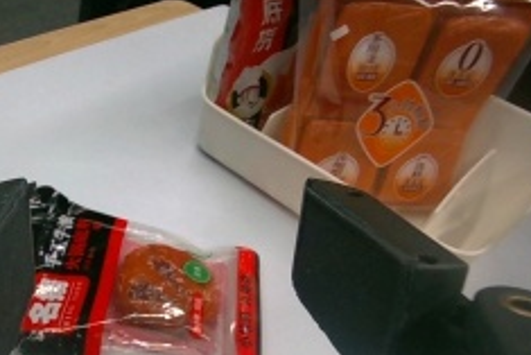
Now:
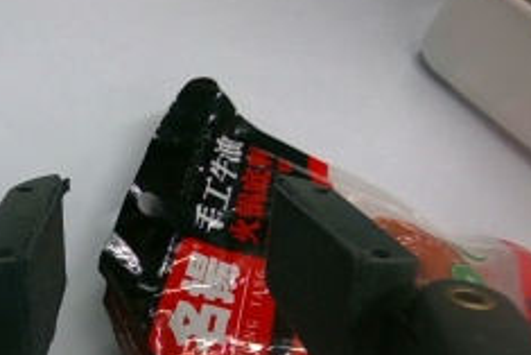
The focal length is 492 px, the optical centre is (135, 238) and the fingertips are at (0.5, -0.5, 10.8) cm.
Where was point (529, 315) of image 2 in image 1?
[240, 283]
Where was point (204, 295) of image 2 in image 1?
[48, 298]
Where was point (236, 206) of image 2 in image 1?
[69, 251]
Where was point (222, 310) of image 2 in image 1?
[57, 304]
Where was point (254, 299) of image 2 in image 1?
[74, 296]
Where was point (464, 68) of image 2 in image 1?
[220, 152]
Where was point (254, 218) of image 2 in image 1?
[78, 256]
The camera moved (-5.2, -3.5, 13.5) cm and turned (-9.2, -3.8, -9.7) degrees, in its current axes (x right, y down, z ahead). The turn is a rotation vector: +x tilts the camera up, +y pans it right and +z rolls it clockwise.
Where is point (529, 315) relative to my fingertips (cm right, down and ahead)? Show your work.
In image 1: (240, 283)
Lens distortion: small
With the camera's turn undone = (240, 283) rotated by (9.2, 3.8, 9.7) degrees = (271, 224)
Disparity in x = 271 − 529 = -258 px
Pixels from centre = 271 − 135 = 136 px
Depth = (focal length × move right − pixels from centre × move ahead) ÷ disparity = (492 × (-5.2) − 136 × 13.5) ÷ (-258) = (-2558.4 − 1836) ÷ (-258) = -4394.4 ÷ (-258) = 17.0 cm
Right of the camera ≈ 13.8 cm
Down from the camera ≈ 2.7 cm
From the fingertips = (right, down, depth) − fingertips = (13.8, 2.7, 17.0) − (0.5, -0.5, 10.8) = (13.3, 3.2, 6.2) cm
If I closed now, would that point be between the fingertips? no
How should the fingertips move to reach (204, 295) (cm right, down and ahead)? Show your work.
In image 1: (48, 298)
Lens distortion: small
With the camera's turn undone = (48, 298) rotated by (9.2, 3.8, 9.7) degrees = (79, 206)
Disparity in x = 79 − 204 = -125 px
Pixels from centre = 79 − 135 = -56 px
Depth = (focal length × move right − pixels from centre × move ahead) ÷ disparity = (492 × (-5.2) − (-56) × 13.5) ÷ (-125) = (-2558.4 − (-756)) ÷ (-125) = -1802.4 ÷ (-125) = 14.4 cm
Right of the camera = (x − centre x) × depth ÷ focal length = (204 − 135) × 14.4 ÷ 492 = 2.0 cm
Down from the camera = (y − centre y) × depth ÷ focal length = (295 − 238) × 14.4 ÷ 492 = 1.7 cm
From the fingertips = (right, down, depth) − fingertips = (2.0, 1.7, 14.4) − (0.5, -0.5, 10.8) = (1.5, 2.2, 3.6) cm
If I closed now, would that point be between the fingertips? no
